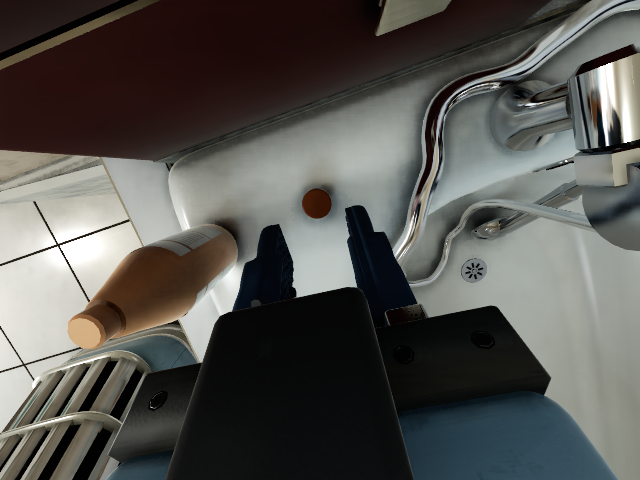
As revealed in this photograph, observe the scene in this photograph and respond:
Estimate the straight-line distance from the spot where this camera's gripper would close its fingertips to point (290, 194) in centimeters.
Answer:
5.6

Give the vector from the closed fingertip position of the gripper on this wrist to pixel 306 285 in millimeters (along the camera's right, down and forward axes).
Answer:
(-9, 37, 59)

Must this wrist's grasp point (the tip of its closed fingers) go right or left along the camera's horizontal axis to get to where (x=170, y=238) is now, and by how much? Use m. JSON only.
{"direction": "left", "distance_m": 0.080}

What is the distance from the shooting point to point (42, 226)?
2.676ft

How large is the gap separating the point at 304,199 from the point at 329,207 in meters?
0.018

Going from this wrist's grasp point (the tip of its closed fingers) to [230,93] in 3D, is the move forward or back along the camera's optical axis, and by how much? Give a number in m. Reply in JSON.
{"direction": "back", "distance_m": 0.036}

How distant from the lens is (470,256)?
60.9 cm

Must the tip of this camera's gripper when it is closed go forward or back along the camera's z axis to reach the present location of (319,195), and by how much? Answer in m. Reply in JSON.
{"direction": "forward", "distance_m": 0.029}

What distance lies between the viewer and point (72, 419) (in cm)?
59.1

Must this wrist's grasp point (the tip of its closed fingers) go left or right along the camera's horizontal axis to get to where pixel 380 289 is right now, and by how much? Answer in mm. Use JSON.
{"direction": "right", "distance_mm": 22}

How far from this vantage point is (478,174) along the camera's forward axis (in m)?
0.197

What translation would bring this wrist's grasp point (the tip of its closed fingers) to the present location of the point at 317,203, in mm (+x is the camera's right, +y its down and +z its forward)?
(0, -22, 30)

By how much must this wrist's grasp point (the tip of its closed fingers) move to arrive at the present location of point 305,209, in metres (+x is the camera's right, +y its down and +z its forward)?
(-0.008, -0.019, 0.032)

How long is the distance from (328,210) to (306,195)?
18 mm

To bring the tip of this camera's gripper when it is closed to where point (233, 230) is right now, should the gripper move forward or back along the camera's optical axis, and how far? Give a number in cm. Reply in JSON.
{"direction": "forward", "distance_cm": 5.0}

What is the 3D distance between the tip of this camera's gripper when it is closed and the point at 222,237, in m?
0.071

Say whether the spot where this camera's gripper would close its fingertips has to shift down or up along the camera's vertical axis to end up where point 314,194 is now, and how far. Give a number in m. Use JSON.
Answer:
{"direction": "up", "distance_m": 0.028}

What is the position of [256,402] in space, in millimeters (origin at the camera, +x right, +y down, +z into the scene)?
(-9, 24, 41)

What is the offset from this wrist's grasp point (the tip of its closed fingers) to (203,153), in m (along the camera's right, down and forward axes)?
(-0.081, -0.059, 0.040)

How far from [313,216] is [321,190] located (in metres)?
0.018
